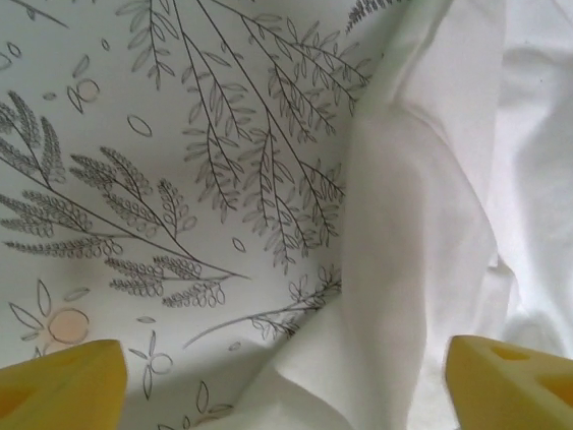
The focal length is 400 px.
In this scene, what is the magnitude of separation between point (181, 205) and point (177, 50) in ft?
0.153

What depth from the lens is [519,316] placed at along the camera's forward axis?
0.177 metres

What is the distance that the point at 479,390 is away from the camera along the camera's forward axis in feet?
0.267

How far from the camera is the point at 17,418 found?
0.198 ft

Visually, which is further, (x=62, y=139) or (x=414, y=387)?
(x=414, y=387)

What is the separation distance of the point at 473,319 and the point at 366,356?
0.048 metres

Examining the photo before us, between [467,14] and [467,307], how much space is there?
0.375 feet

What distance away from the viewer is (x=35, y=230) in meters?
0.107

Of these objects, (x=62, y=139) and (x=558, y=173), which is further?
(x=558, y=173)

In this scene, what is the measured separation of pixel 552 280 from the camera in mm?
184

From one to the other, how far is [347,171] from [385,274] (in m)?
0.039

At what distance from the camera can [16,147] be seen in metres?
0.104

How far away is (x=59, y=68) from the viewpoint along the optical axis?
106mm

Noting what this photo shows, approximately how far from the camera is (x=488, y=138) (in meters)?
0.163

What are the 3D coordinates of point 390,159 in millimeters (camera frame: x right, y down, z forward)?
(38, -20, 145)

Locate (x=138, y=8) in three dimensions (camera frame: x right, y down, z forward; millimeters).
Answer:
(-43, -60, 112)

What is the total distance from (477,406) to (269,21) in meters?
0.120

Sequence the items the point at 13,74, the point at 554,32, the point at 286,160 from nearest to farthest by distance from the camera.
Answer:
the point at 13,74 → the point at 286,160 → the point at 554,32

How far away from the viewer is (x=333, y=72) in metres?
0.136

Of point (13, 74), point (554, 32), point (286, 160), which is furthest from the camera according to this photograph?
point (554, 32)

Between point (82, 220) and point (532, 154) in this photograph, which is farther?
point (532, 154)

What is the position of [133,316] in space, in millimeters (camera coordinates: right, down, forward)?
(-46, 31, 118)

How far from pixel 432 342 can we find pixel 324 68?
0.107 metres
